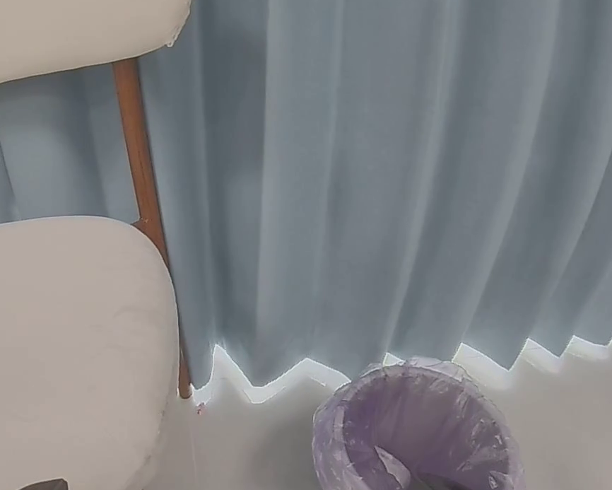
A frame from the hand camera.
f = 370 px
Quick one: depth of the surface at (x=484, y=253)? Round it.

61cm

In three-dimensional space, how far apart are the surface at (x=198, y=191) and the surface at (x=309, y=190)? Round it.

17cm

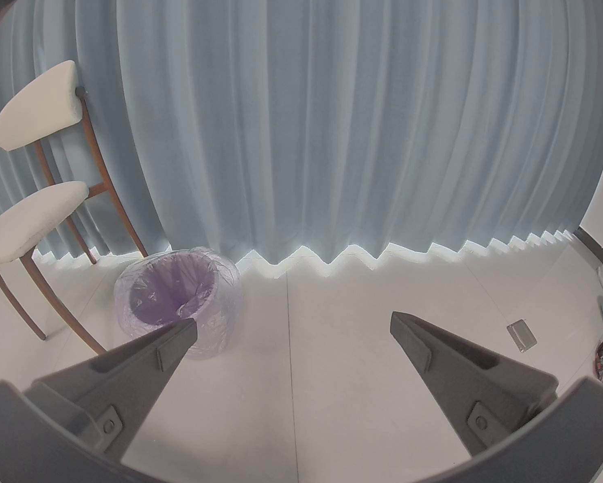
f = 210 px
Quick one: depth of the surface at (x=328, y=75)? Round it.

42cm

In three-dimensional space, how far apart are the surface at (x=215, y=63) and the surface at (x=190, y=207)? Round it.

47cm

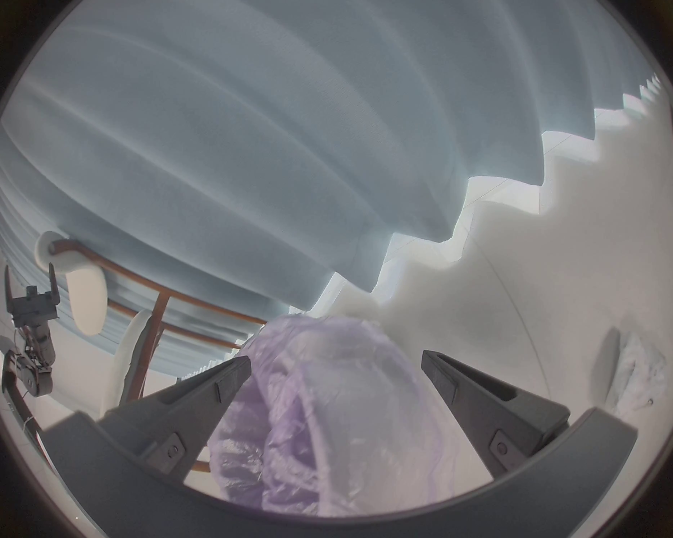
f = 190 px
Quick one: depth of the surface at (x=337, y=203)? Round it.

29cm

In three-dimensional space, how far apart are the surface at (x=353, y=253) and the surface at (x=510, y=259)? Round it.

26cm

